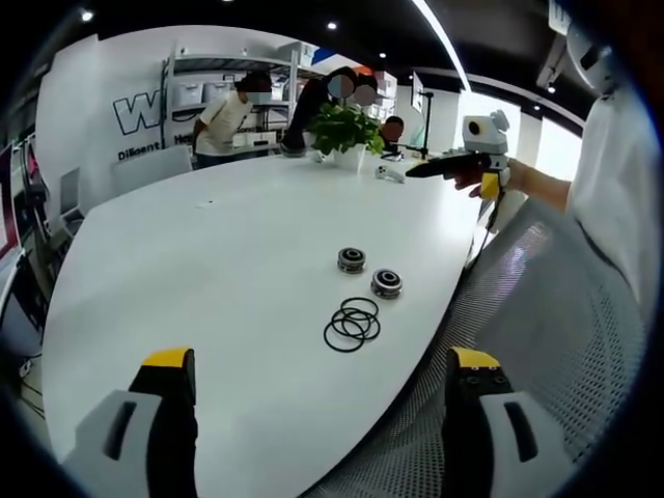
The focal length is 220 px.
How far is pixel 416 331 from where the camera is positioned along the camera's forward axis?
0.230 metres

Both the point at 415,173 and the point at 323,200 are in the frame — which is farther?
the point at 323,200

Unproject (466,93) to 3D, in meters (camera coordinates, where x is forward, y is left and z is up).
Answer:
(3.425, -3.308, 3.861)

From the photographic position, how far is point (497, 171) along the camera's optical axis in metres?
0.223

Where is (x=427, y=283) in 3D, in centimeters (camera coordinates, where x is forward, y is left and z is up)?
(30.4, -14.8, -4.4)

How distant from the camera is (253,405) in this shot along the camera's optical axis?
148mm

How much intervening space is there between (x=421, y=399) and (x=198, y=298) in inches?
11.14

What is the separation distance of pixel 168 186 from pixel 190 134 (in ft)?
6.371

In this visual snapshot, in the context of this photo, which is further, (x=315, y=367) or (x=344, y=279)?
(x=344, y=279)

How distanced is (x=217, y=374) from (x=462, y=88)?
20.163ft

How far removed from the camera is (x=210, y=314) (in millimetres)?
227

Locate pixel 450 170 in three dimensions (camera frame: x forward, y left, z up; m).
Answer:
(0.307, -0.203, 0.139)

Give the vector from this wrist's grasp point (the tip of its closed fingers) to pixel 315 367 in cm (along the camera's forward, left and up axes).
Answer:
(7.3, 1.6, -4.9)

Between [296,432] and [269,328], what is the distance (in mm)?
117

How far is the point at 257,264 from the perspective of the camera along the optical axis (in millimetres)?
316

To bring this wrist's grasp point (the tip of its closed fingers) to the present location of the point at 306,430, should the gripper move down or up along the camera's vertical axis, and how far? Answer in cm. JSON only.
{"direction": "down", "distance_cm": 8.5}

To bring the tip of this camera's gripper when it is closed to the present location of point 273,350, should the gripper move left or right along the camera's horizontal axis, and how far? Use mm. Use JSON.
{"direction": "left", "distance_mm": 59}

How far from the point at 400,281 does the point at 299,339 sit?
15.0cm

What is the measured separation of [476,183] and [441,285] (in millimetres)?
190

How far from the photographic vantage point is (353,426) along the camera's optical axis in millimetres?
140

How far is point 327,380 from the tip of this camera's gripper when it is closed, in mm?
85

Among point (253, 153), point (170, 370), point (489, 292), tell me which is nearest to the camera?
point (170, 370)

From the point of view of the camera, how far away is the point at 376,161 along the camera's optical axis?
1.260m

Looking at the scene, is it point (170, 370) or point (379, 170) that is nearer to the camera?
point (170, 370)

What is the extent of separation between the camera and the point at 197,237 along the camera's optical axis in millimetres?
371

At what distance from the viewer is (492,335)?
193mm

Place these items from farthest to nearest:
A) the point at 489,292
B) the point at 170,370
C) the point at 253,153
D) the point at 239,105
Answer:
1. the point at 253,153
2. the point at 239,105
3. the point at 489,292
4. the point at 170,370
